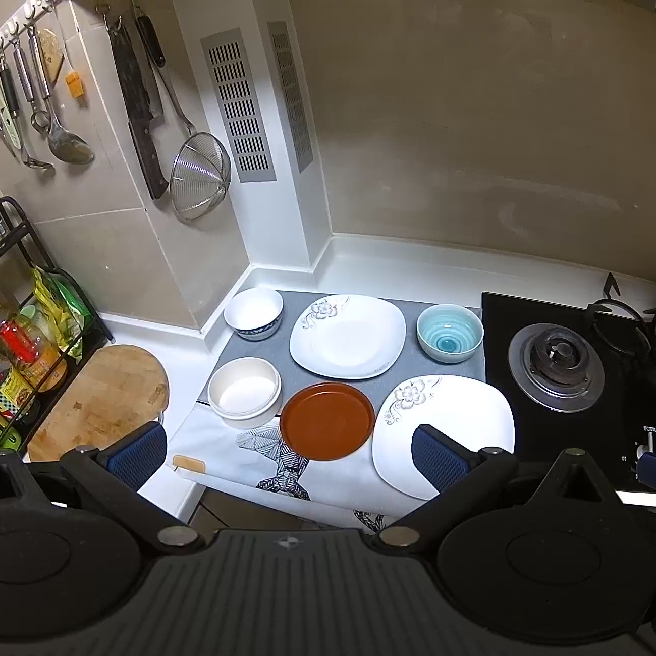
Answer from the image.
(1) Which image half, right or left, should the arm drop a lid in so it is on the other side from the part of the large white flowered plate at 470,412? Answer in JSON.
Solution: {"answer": "left"}
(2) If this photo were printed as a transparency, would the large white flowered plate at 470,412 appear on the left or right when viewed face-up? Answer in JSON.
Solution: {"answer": "right"}
